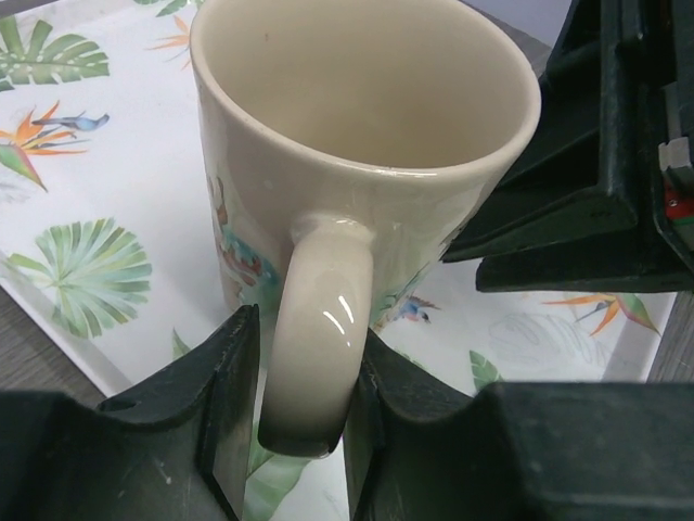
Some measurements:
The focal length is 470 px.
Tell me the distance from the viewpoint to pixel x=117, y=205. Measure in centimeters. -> From where the picture was taken, pixel x=117, y=205 is about 24.6 cm away.
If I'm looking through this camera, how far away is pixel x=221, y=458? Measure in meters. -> Pixel x=221, y=458 appears at a camera distance of 0.079 m.
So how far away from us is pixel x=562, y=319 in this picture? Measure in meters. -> Pixel x=562, y=319 is at a depth of 0.266 m.
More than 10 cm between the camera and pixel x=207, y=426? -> No
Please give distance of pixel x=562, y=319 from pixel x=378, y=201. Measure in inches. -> From pixel x=562, y=319 to pixel x=378, y=201 it is 7.7 in.
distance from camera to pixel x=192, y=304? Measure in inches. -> The camera sees pixel x=192, y=304 at a depth of 8.7 in.
